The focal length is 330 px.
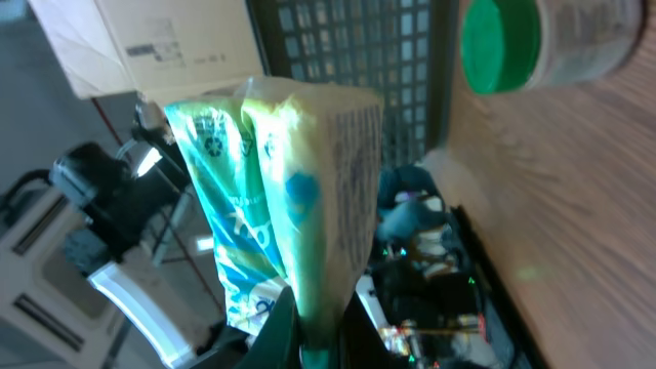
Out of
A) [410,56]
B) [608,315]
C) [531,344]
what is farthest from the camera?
[410,56]

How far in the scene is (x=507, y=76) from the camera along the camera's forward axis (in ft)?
0.684

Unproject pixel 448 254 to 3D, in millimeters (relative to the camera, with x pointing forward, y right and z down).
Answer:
(496, 185, 107)

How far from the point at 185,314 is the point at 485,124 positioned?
495mm

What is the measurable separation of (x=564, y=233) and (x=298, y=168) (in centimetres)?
29.9

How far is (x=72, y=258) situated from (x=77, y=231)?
43mm

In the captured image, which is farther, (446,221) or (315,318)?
(446,221)

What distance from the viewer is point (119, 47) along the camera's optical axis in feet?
2.982

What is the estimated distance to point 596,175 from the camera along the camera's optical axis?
0.769 feet

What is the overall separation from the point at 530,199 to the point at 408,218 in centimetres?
23.6

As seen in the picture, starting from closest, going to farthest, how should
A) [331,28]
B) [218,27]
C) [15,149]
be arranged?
[331,28], [218,27], [15,149]

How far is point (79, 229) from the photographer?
0.443 meters

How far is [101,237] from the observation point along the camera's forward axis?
44.9cm

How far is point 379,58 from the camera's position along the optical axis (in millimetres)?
474

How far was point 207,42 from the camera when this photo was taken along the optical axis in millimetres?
898

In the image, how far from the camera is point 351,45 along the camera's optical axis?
45.5 centimetres

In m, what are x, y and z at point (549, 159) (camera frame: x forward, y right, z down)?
(0.283, 0.193, -0.020)

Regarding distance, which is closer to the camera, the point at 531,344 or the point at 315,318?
the point at 315,318

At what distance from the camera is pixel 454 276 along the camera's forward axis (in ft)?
1.534

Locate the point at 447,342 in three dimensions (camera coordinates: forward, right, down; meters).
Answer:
(0.465, 0.172, 0.225)

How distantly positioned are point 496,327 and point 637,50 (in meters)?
0.335

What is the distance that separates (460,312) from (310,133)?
484mm

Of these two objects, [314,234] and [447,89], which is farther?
[447,89]
